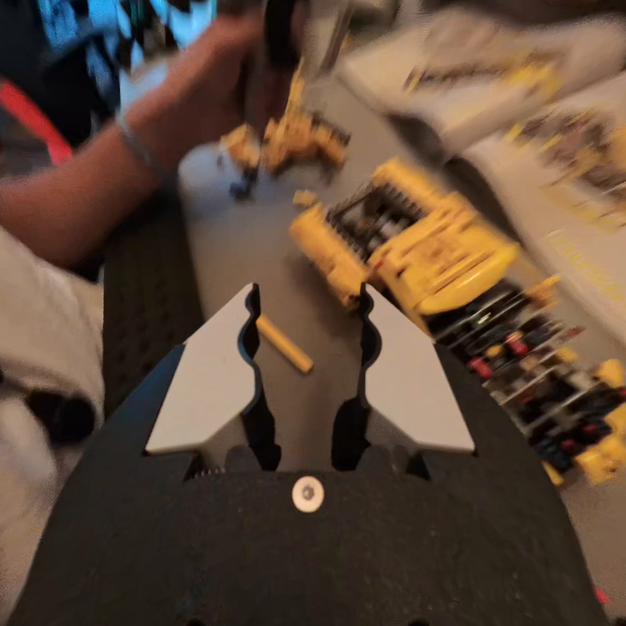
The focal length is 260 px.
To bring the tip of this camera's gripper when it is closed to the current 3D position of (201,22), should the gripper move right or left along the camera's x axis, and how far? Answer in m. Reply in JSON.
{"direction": "left", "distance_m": 0.238}

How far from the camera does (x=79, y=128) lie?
800mm

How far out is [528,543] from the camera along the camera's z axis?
0.047 metres

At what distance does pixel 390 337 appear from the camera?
9.5 cm

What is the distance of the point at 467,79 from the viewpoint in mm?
284

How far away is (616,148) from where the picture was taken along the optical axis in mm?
222

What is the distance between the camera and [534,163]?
0.224 meters

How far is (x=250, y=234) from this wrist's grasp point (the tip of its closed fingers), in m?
0.175

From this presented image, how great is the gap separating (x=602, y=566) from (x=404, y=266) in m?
0.199

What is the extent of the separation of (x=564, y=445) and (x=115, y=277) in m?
0.393

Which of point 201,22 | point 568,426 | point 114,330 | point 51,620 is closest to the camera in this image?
point 51,620

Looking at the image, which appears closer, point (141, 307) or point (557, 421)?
point (557, 421)

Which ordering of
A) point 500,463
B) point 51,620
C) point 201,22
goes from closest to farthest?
point 51,620 → point 500,463 → point 201,22

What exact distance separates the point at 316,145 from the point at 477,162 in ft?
0.579

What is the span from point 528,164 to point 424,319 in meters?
0.175

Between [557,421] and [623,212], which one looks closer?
[557,421]

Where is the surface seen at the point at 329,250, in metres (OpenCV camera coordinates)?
(0.013, -0.050, 0.208)

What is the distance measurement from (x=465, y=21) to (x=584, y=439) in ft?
1.716

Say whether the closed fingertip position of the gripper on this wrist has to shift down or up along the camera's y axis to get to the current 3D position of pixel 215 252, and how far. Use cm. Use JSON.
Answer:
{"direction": "up", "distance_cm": 5.3}

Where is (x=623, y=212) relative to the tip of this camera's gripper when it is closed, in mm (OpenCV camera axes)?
(253, -66, 61)

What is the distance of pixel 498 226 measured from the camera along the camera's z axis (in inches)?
9.31

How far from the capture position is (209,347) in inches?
3.57

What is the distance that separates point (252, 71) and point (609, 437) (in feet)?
1.212

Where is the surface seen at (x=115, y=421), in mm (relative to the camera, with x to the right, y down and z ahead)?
(-50, 28, 67)

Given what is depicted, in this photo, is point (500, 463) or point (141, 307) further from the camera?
point (141, 307)

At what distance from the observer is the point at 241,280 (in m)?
0.272

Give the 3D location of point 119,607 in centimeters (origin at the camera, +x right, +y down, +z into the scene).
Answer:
(-2.8, 4.2, 3.8)
